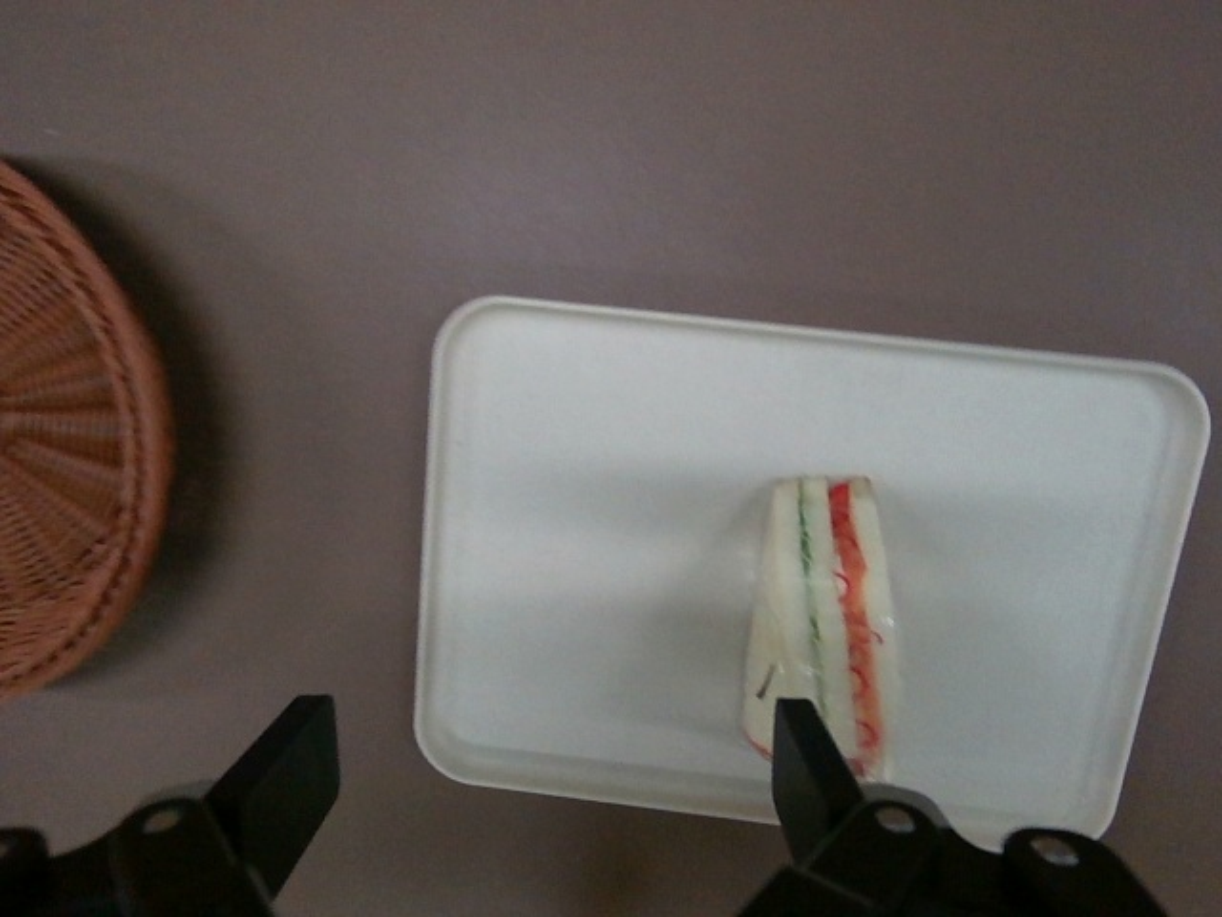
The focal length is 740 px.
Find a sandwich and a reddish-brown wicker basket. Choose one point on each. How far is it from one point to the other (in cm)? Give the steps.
Sandwich: at (827, 619), depth ≈ 33.1 cm
Reddish-brown wicker basket: at (60, 495), depth ≈ 39.1 cm
Gap across the image ≈ 39.4 cm
Depth gap = 39.1 − 33.1 = 6.0 cm
Total distance = √(gap across the image² + depth gap²) = √(39.4² + 6.0²) = 39.9 cm
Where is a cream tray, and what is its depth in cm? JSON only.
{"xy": [573, 495], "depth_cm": 38.5}
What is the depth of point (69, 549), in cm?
39.4
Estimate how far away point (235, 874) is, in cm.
8.8
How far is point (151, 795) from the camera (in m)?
0.436
